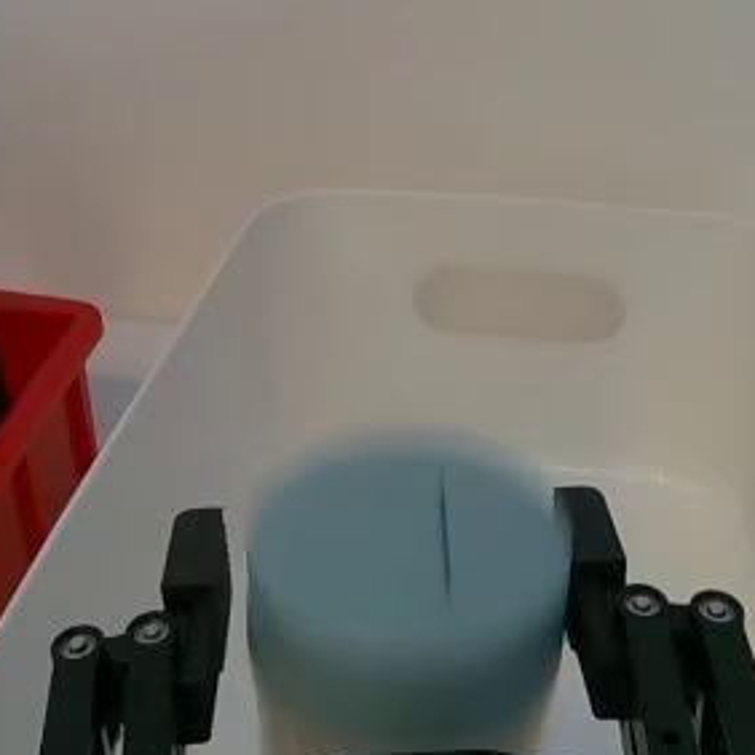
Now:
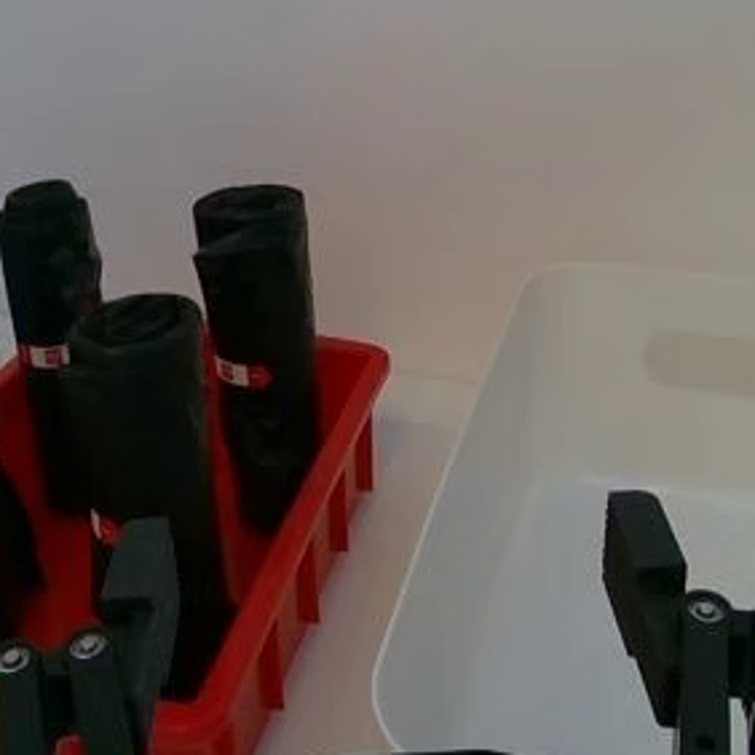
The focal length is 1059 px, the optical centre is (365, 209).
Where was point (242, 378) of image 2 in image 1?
out of view
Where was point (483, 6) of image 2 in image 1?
out of view
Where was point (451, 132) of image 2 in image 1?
[181, 30]
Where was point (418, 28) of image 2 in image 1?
out of view
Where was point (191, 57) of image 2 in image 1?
out of view
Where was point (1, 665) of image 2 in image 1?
on the gripper
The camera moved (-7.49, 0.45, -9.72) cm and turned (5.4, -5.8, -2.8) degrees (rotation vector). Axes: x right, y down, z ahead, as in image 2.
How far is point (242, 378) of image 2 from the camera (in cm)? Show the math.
In image 1: out of view, so can't triangulate
Depth ≈ 45.2 cm
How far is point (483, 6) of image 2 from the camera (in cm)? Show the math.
In image 1: out of view, so can't triangulate
Depth ≈ 53.0 cm
